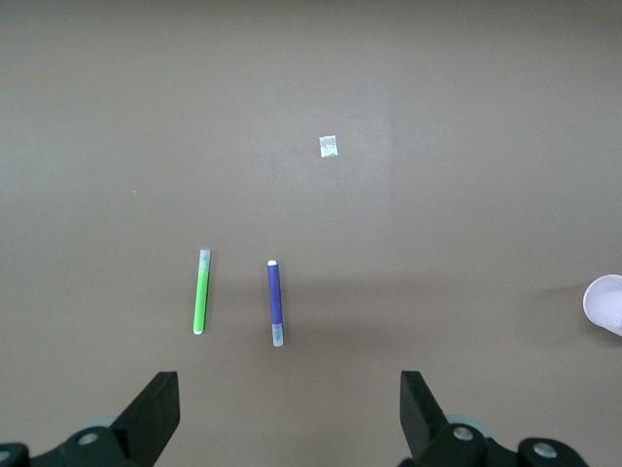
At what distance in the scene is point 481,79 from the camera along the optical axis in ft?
1.78

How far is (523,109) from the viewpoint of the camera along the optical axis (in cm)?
54.2

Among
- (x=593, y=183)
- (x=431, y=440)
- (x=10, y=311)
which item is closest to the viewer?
(x=431, y=440)

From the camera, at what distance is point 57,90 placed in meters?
0.57

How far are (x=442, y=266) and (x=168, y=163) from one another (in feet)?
1.45

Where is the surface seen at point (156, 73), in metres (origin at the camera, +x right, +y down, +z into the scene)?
(-0.235, -0.246, 0.561)

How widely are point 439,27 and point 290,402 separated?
605mm

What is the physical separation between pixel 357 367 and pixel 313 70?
0.45 metres

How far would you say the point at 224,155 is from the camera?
22.26 inches

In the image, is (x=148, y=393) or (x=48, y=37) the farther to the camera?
(x=48, y=37)

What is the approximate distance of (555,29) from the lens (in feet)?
1.74

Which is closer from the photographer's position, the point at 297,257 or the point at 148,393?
the point at 148,393

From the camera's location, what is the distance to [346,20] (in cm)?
54.4

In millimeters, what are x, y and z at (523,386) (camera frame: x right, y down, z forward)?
(321, 228, 572)

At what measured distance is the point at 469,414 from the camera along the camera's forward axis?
579 mm

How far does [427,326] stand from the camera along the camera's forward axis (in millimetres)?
572

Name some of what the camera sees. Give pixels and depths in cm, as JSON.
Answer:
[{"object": "purple-blue pen", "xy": [276, 304], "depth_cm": 57.0}, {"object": "green pen", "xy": [202, 292], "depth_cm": 57.5}]

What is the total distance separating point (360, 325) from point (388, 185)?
8.50 inches
